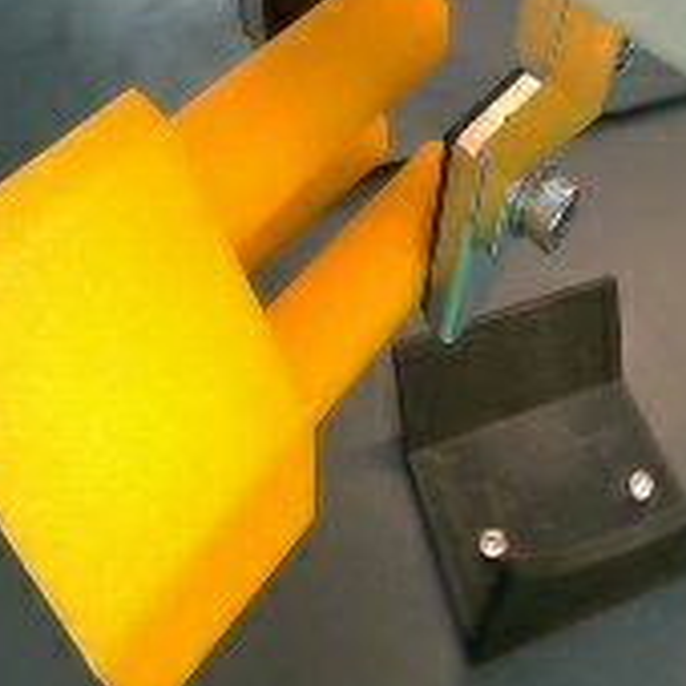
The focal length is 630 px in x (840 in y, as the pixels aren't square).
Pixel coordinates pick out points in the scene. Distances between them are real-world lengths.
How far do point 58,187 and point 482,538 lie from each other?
236mm

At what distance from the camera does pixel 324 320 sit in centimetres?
11.4

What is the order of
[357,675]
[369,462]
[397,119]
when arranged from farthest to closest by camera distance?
[397,119] → [369,462] → [357,675]

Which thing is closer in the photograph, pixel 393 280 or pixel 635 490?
pixel 393 280

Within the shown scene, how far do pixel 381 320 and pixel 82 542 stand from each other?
63mm

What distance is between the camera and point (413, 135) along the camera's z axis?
0.397 meters

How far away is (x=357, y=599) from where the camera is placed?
0.277m

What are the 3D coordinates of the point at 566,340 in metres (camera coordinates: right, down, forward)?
(0.111, -0.001, 0.316)

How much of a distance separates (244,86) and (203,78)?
0.281 m

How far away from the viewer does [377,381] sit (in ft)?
1.086

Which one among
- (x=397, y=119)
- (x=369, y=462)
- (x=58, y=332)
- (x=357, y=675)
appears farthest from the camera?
(x=397, y=119)

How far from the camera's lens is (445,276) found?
0.397ft

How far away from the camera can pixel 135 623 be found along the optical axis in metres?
0.082

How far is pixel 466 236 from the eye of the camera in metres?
0.114

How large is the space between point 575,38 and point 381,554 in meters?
0.213

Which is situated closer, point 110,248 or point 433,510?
point 110,248

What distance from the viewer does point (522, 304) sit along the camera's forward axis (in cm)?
31.0

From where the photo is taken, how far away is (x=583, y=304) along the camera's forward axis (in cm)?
31.5

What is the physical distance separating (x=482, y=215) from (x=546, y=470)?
21.1 centimetres

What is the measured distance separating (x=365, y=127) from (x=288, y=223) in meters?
0.023

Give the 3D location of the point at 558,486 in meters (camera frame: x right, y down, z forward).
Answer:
(0.101, 0.050, 0.297)

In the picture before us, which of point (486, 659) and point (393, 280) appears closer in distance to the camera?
point (393, 280)

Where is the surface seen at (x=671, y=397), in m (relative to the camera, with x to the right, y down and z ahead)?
(0.171, 0.021, 0.330)
